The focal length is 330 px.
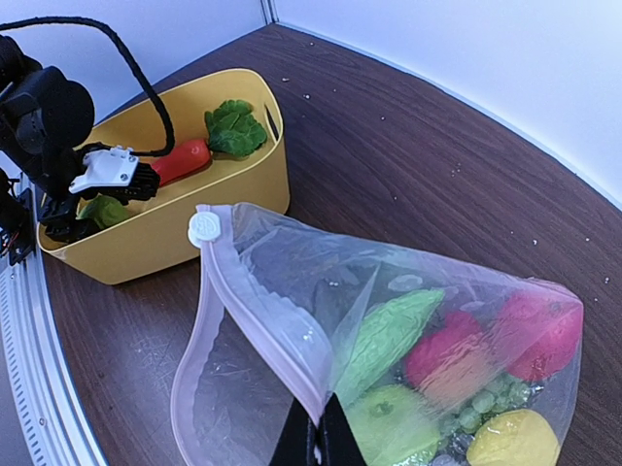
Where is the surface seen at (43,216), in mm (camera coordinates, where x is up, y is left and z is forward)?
(15, 294, 271)

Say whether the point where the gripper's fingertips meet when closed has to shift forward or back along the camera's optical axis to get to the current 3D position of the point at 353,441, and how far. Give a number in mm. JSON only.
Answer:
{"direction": "back", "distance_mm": 27}

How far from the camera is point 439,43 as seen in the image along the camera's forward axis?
0.461 meters

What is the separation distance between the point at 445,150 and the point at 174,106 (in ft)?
1.242

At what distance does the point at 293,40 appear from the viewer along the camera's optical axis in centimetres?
65.9

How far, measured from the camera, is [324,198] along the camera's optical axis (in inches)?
15.89

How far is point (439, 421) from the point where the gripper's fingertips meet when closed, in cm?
18.6

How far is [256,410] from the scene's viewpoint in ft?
0.919

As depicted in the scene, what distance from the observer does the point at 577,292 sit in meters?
0.289

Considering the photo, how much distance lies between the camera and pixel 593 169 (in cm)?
36.3

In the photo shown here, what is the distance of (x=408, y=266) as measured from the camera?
0.337 metres

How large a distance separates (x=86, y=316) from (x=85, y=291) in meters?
0.039

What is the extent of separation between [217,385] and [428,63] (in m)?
0.583

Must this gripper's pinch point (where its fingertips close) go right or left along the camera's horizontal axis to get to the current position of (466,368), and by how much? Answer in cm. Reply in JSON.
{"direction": "right", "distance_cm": 12.2}

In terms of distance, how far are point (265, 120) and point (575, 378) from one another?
0.483 m

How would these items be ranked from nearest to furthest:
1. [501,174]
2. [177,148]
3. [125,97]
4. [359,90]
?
[501,174] < [177,148] < [359,90] < [125,97]

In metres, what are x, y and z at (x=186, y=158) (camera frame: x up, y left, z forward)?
(0.100, 0.180, 0.426)

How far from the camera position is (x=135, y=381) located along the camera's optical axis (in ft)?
0.997

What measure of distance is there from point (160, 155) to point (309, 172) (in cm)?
20.8

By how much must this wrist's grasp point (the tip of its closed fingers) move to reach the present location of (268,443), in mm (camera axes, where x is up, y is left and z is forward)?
(-143, 45, 169)

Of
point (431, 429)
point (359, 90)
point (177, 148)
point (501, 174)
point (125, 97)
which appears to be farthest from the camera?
point (125, 97)

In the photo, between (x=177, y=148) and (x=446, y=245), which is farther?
(x=177, y=148)

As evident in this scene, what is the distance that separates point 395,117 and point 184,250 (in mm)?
351

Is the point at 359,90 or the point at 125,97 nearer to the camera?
the point at 359,90

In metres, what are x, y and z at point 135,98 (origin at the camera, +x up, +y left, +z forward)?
(0.307, 0.417, 0.643)

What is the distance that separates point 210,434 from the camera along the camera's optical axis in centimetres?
26.8
